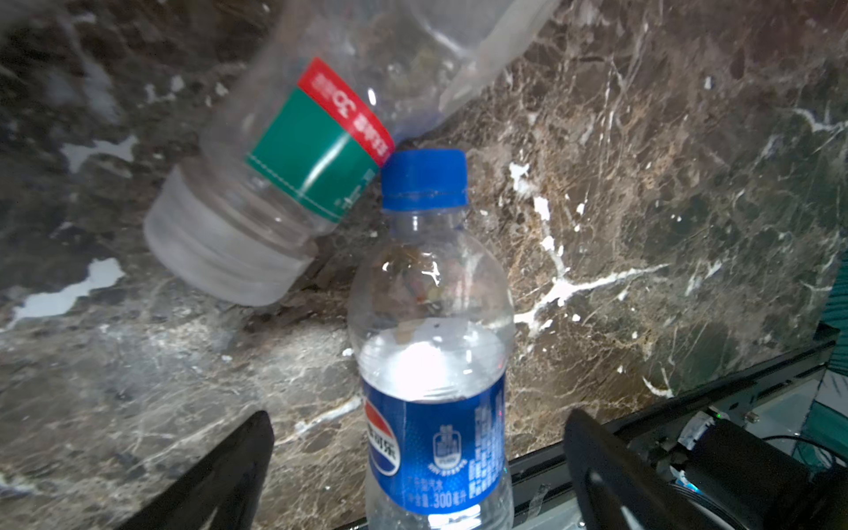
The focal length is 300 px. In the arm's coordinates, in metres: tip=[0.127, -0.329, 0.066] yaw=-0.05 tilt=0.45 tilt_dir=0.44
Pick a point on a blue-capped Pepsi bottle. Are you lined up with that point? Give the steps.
Blue-capped Pepsi bottle: pixel (433, 367)
Going straight down, the gripper lands at: (416, 425)
Error right in the picture ~ 0.005 m
Error up in the picture ~ 0.019 m
Picture right, in the arm's axes = (cos(yaw), sin(yaw)) = (cos(-0.05), sin(-0.05)) = (0.999, -0.050)
Picture up, in the arm's axes = (-sin(yaw), cos(yaw)) = (0.050, 0.999)
Move = error right * picture right + error up * picture up = 0.005 * (0.999, -0.050) + 0.019 * (0.050, 0.999) = (0.006, 0.019) m
Goal = tip + move = (0.127, -0.329) + (0.006, 0.019) = (0.133, -0.310) m
Length of the move = sqrt(0.006**2 + 0.019**2) = 0.01992 m
Lined up (within 0.02 m)? 0.01992 < 0.02, so yes
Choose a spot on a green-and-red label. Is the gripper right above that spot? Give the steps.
Green-and-red label: pixel (311, 146)
Going straight down, the gripper lands at: (416, 425)
Error right in the picture ~ -0.024 m
Error up in the picture ~ 0.079 m
Picture right, in the arm's axes = (cos(yaw), sin(yaw)) = (cos(-0.05), sin(-0.05)) = (0.999, -0.050)
Picture up, in the arm's axes = (-sin(yaw), cos(yaw)) = (0.050, 0.999)
Move = error right * picture right + error up * picture up = -0.024 * (0.999, -0.050) + 0.079 * (0.050, 0.999) = (-0.020, 0.080) m
Goal = tip + move = (0.127, -0.329) + (-0.020, 0.080) = (0.107, -0.249) m
Length of the move = sqrt((-0.020)**2 + 0.080**2) = 0.082 m
Lined up (within 0.02 m)? 0.082 >= 0.02, so no
